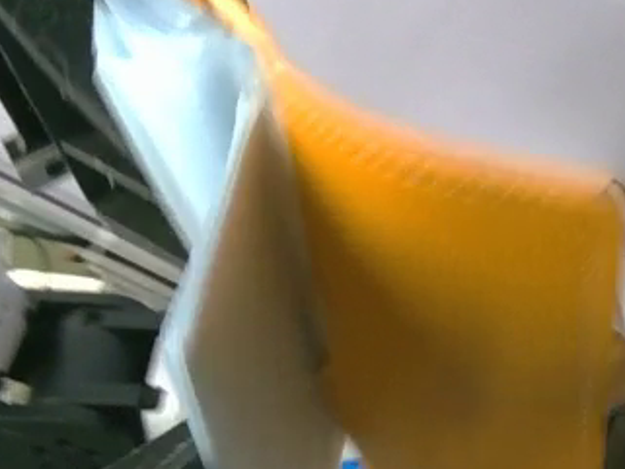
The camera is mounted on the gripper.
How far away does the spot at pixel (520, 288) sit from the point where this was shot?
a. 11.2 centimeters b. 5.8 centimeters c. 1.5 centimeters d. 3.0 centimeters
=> a. 11.2 centimeters
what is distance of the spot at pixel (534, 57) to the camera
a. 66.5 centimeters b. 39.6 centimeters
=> a. 66.5 centimeters
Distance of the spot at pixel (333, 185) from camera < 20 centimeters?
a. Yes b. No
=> a. Yes
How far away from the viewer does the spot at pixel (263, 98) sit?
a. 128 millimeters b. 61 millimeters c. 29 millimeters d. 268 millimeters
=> a. 128 millimeters
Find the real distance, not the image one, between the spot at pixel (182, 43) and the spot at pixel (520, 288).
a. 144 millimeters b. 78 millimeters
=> b. 78 millimeters
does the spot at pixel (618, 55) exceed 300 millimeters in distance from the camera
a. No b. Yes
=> b. Yes
